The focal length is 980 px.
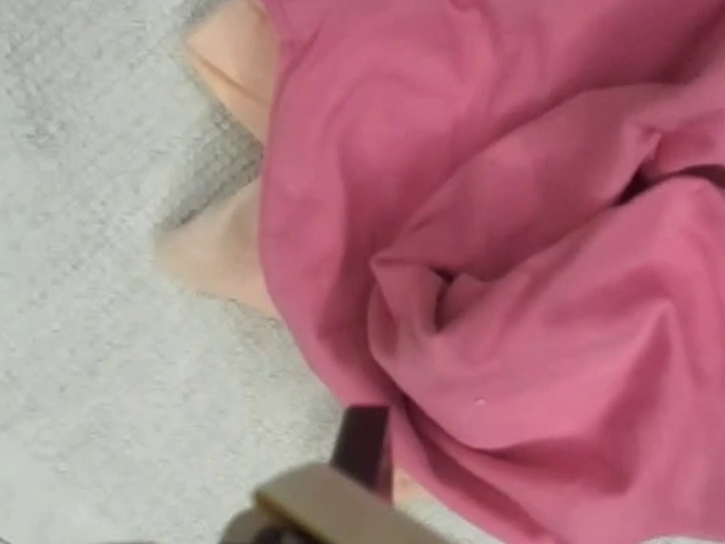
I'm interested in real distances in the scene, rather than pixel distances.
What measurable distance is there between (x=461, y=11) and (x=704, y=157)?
3.00 inches

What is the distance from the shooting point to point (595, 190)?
0.801ft

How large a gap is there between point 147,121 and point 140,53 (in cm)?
2.1

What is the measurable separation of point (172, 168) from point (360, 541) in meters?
0.23

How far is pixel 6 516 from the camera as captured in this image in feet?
1.19

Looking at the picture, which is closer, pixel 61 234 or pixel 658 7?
pixel 658 7

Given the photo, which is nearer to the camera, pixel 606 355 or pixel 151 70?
pixel 606 355

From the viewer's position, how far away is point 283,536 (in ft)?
0.37

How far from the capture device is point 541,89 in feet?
0.88

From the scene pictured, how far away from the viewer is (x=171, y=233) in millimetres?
322

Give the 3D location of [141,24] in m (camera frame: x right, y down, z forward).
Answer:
(-0.064, -0.073, 0.304)

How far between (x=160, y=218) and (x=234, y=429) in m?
0.08

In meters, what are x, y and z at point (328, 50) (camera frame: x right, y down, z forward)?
(-0.009, -0.059, 0.269)

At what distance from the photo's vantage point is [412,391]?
0.849 ft

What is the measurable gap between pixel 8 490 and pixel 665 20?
27.0 cm

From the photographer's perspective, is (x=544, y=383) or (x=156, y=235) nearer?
(x=544, y=383)

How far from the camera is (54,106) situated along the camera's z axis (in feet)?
1.03

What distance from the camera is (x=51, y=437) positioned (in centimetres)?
35.3

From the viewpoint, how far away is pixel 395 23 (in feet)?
0.88

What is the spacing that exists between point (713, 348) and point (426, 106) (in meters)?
0.10

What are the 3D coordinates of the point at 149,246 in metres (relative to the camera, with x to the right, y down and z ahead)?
(-0.068, -0.008, 0.329)
